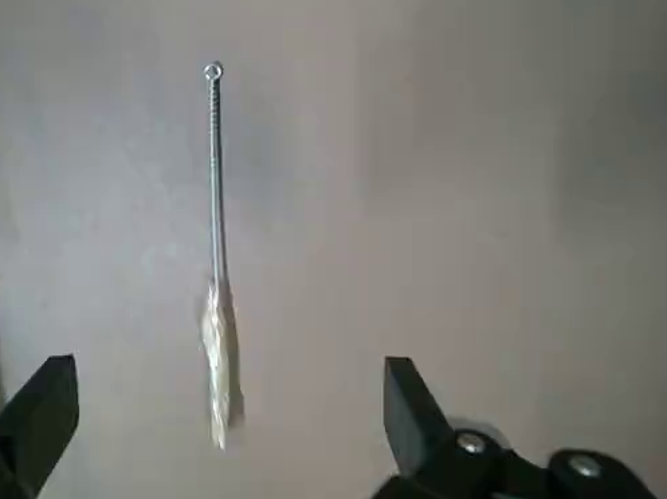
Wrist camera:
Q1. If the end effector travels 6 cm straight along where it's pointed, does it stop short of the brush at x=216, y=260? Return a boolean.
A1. True

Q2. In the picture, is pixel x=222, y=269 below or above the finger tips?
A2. Pixel x=222, y=269 appears above the finger tips in the picture.

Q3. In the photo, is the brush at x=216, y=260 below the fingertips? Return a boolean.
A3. False.

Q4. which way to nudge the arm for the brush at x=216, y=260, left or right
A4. Easy: left.

